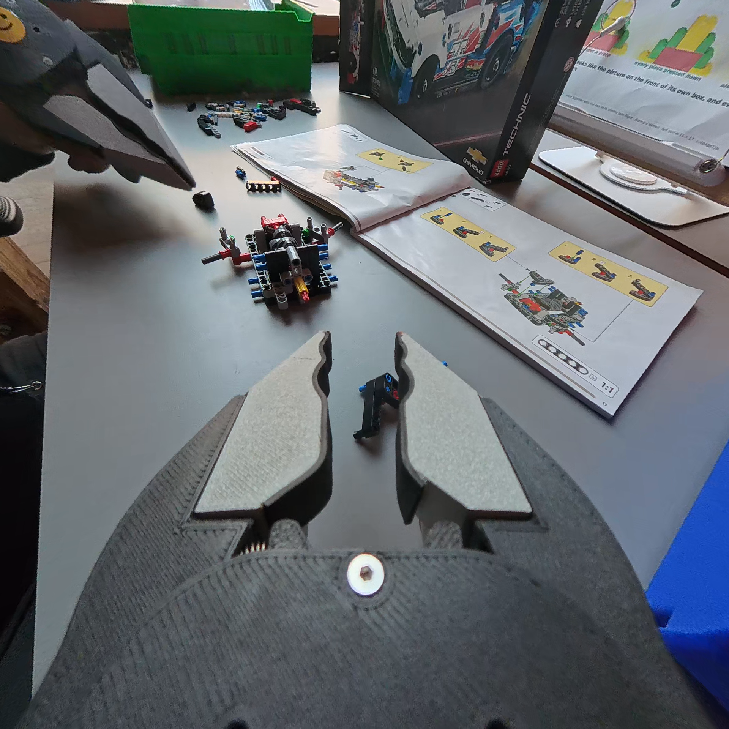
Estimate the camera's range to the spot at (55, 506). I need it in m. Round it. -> Close to 0.15 meters.
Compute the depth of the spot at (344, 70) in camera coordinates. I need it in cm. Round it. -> About 59 centimeters from the camera.
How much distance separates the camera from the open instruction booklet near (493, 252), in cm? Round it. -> It's about 30 centimeters away.
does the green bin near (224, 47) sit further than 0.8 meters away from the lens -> No
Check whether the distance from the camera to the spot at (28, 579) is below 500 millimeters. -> Yes
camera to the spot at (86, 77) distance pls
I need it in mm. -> 250 millimeters or so.
